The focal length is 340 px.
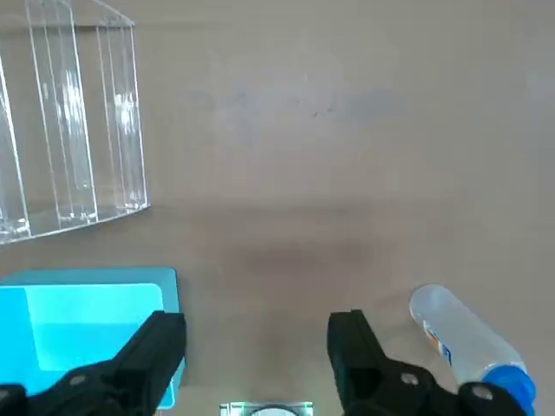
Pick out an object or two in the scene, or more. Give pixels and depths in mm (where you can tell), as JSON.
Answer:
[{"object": "blue box", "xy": [87, 278], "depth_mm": 598}, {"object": "clear bottle", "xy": [467, 342]}]

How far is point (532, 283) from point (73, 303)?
901mm

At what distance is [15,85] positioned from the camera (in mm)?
576

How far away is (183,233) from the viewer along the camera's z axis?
2.069 feet

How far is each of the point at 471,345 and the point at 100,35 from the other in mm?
742

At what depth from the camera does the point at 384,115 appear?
1.907ft

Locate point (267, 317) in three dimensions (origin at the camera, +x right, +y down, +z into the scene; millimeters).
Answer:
(-25, 211, 666)

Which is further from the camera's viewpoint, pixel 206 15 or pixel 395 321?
pixel 395 321

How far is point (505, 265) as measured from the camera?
0.638 metres

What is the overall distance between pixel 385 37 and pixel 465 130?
0.212 meters

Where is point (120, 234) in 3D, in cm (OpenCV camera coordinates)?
(-30.3, 4.3, 63.3)

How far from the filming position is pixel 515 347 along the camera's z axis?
2.212ft

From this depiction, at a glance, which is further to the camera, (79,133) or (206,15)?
(79,133)

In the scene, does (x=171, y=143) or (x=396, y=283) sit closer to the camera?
(x=171, y=143)

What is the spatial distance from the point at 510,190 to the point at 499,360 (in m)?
0.335

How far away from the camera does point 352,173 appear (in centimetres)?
60.3

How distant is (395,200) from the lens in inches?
24.14

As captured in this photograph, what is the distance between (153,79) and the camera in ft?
1.877
